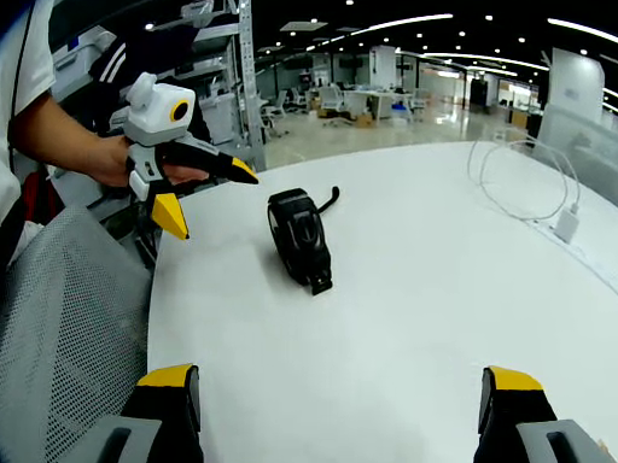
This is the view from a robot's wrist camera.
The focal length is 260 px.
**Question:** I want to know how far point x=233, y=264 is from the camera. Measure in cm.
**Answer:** Point x=233, y=264 sits about 31.5 centimeters away.

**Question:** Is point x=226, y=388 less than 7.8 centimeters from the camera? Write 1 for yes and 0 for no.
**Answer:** 0

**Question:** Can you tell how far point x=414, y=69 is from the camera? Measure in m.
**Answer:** Somewhere near 4.692 meters.

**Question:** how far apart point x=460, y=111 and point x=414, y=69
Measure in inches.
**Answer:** Looks like 59.8 inches.

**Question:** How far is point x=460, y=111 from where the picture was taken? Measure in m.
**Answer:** Somewhere near 4.265 meters.

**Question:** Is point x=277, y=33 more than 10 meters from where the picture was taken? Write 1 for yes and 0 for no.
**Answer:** 0

